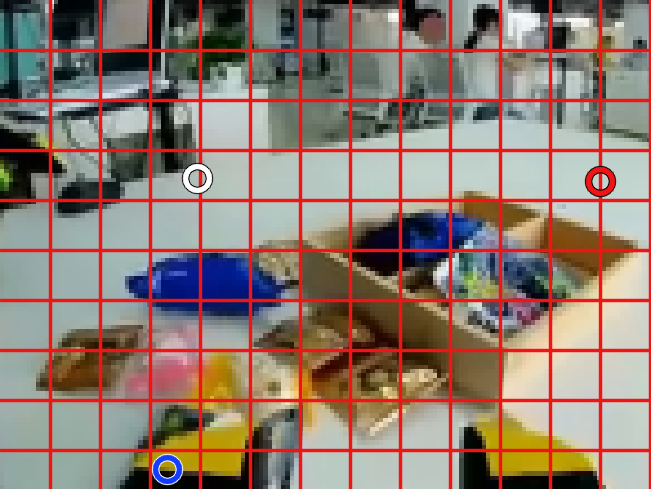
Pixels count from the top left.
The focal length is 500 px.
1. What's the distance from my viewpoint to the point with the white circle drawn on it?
It's roughly 74.8 centimeters from the lens.
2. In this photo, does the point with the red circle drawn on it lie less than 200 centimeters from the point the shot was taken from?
yes
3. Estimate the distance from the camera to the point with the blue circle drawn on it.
The point with the blue circle drawn on it sits about 8.4 centimeters away.
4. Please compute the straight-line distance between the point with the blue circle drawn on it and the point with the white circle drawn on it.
It's about 70.0 centimeters.
